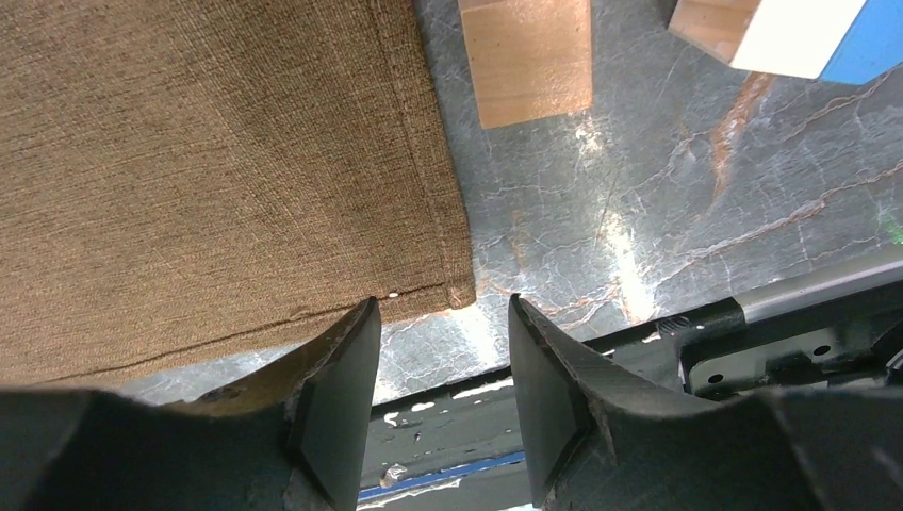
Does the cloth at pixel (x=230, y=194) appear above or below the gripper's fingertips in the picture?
Above.
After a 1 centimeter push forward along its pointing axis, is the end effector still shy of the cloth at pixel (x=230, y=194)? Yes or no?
Yes.
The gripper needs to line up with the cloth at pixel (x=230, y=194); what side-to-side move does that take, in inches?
left by 2.5
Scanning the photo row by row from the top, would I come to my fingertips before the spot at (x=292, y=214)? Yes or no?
No.
